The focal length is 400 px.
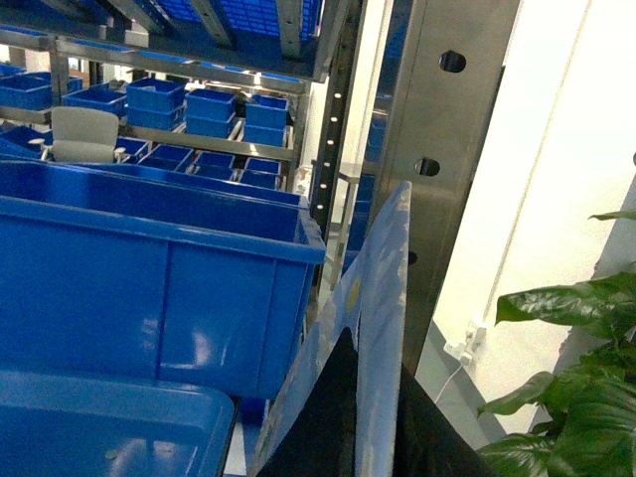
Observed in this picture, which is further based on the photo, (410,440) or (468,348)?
(468,348)

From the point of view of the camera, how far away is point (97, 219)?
0.347 meters

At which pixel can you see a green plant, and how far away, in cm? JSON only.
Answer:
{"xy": [576, 378], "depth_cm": 85.7}

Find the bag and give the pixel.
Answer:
(384,268)

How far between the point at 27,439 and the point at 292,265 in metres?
0.267

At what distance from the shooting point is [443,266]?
231 millimetres

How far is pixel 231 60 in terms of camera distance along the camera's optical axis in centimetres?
91.3

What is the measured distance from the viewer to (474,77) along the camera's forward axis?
0.625ft

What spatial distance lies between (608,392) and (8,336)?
3.163 ft

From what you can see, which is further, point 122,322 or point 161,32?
point 161,32

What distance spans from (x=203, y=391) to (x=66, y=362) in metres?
0.135

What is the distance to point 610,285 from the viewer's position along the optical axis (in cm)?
86.9

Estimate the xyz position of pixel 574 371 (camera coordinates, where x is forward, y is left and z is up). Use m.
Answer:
(0.890, -0.560, -0.280)

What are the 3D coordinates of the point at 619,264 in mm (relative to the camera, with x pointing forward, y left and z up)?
(1152, -855, -53)

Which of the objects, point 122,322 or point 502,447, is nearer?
point 122,322

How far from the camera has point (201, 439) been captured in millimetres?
364

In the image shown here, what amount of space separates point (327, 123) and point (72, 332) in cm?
63.0

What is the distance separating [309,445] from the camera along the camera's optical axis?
63mm

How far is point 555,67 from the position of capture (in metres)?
1.422
